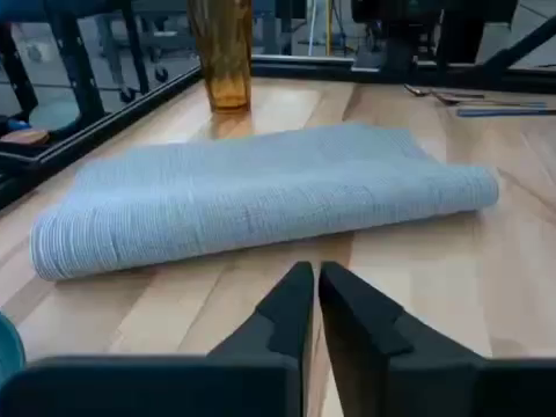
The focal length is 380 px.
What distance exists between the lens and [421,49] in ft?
2.460

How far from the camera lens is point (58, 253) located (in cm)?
26.2

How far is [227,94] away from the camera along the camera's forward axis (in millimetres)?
581

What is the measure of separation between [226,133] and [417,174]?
29.5cm

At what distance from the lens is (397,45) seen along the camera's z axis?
0.680 metres

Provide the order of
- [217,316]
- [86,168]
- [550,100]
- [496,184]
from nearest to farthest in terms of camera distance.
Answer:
[217,316], [496,184], [86,168], [550,100]

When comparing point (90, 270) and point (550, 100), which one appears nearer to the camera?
point (90, 270)

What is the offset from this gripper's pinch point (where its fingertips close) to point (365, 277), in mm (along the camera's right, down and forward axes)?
(51, 29, 159)

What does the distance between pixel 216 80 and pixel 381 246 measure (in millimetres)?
397

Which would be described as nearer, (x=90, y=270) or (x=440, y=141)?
(x=90, y=270)

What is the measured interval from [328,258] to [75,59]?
1.738 meters

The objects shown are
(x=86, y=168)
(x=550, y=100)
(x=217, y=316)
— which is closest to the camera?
(x=217, y=316)

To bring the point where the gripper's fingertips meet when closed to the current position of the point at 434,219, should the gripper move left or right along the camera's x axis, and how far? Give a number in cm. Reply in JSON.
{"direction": "right", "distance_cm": 12.5}

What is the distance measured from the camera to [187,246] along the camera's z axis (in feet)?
0.922

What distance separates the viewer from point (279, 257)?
0.290m

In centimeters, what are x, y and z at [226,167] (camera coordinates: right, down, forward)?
(-5.3, -4.2, 39.0)

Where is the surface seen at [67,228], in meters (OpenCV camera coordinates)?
(-0.150, 0.015, 0.268)

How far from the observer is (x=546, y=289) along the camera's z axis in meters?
0.249

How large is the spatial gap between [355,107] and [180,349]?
479 mm

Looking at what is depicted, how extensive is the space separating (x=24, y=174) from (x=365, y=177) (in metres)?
0.353

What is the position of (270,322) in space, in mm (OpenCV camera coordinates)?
(-1, 21, 69)

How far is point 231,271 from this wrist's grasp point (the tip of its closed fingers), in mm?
179

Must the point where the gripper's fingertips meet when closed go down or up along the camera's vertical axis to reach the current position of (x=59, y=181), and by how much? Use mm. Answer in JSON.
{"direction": "up", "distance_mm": 50}

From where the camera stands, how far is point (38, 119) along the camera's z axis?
241.1 centimetres

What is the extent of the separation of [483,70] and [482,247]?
0.551m

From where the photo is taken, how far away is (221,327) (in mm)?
238

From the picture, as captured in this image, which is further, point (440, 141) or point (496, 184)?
point (440, 141)
